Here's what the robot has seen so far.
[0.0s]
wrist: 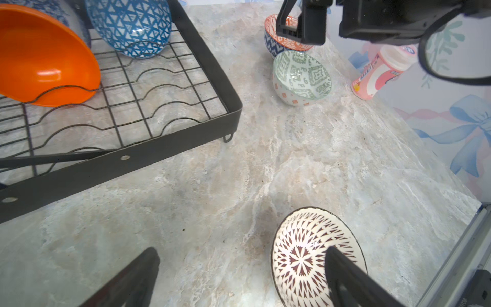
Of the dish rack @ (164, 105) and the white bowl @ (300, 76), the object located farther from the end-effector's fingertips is the white bowl.
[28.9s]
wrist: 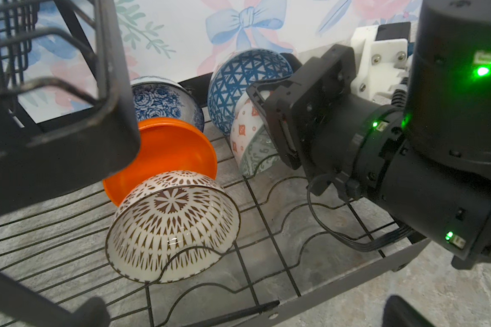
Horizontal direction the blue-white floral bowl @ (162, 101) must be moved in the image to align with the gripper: right.
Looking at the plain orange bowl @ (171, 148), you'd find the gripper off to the right in this shot.
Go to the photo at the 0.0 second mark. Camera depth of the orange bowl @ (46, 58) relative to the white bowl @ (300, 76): closer.
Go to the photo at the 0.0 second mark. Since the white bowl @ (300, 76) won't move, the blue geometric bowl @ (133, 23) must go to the right in the image to meet it.
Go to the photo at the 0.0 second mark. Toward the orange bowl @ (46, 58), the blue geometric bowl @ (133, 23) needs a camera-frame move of 6 cm to the left, 11 cm down and 9 cm back.
